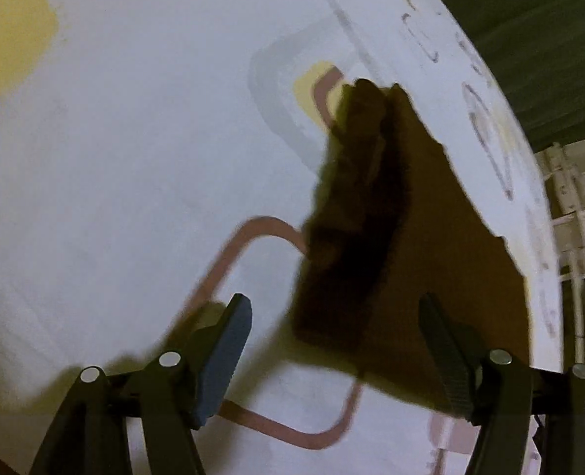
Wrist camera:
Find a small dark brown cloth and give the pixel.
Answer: (357, 226)
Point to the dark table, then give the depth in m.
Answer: No dark table in view, so I can't say.
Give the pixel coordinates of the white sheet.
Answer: (125, 146)
